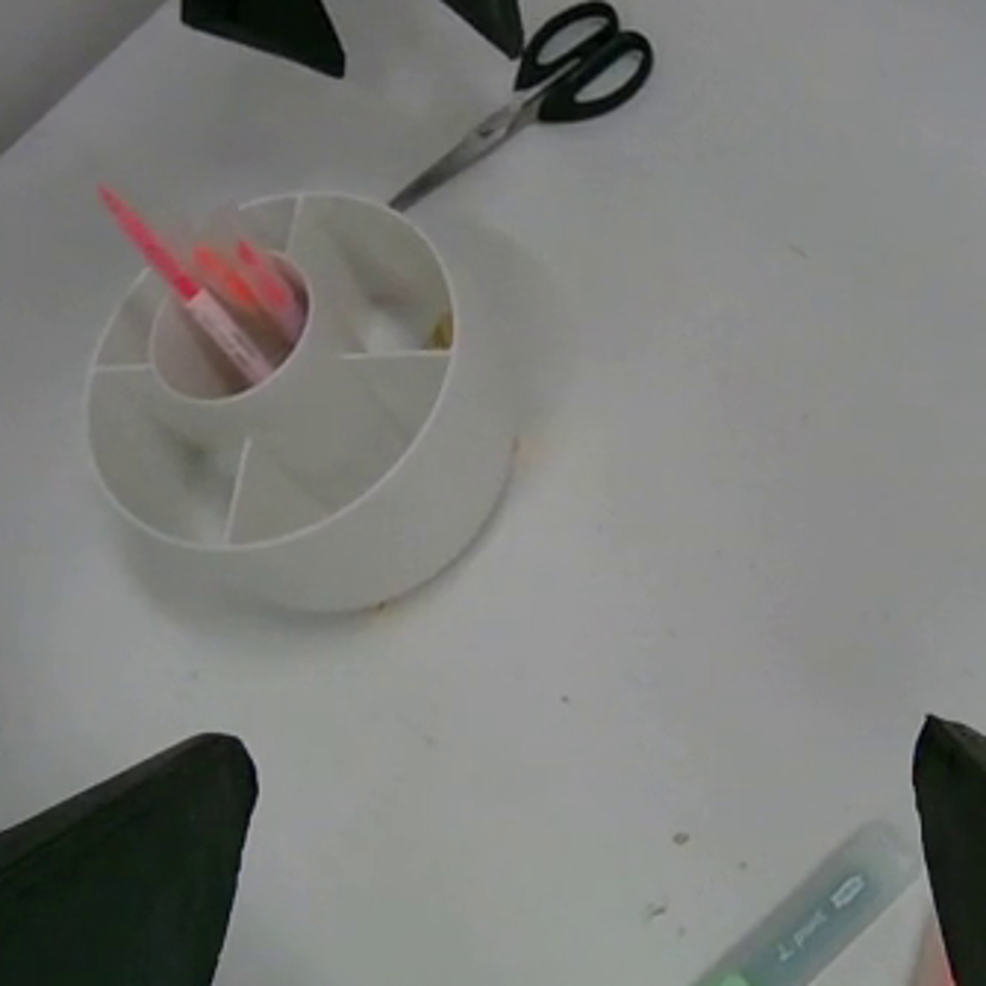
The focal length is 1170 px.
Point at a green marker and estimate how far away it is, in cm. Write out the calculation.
Location: (872, 866)
Edges: (750, 931), (801, 984)
Size in pixels = √((801 - 750)² + (984 - 931)²) = 74 px
Real size ≈ 2.6 cm
Distance = focal length · real size / size in pixels = 1170 · 2.6 / 74 = 41.1 cm
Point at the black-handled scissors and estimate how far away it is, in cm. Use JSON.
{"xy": [560, 77], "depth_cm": 55.3}
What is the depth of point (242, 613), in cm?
49.6
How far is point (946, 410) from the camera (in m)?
0.459
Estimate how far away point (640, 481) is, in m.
0.477
